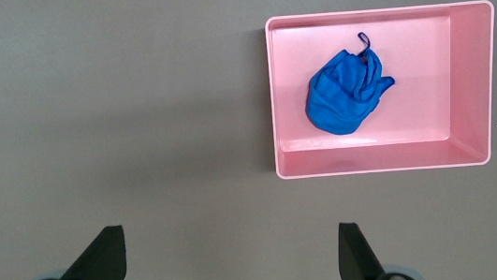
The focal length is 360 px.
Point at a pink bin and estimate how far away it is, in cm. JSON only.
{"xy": [429, 121], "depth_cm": 63.2}
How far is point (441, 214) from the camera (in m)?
0.66
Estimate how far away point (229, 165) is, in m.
0.65
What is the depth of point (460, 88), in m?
0.59
